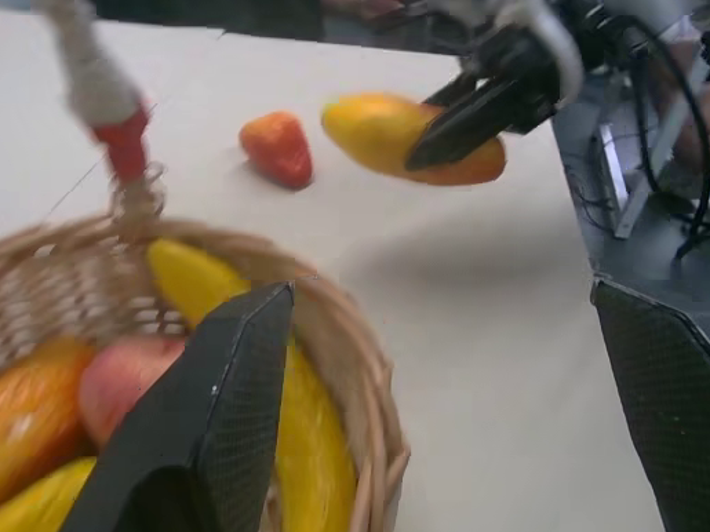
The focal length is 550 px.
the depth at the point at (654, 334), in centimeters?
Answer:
7.8 cm
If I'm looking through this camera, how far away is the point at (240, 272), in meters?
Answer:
0.263 m
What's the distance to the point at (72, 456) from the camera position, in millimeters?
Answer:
230 mm
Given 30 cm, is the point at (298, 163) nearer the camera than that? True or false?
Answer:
false
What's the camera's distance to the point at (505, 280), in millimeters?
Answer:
368 mm
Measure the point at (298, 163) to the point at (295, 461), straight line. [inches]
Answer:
11.2 in
